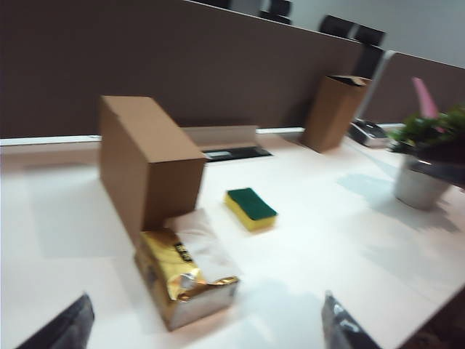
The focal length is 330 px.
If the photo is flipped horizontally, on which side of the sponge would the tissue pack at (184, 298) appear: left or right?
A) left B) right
B
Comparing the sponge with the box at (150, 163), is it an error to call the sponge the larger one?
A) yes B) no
A
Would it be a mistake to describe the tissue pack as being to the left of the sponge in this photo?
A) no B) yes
A
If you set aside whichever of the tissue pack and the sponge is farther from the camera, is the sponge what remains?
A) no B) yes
A
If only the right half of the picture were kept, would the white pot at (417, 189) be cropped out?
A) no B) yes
A
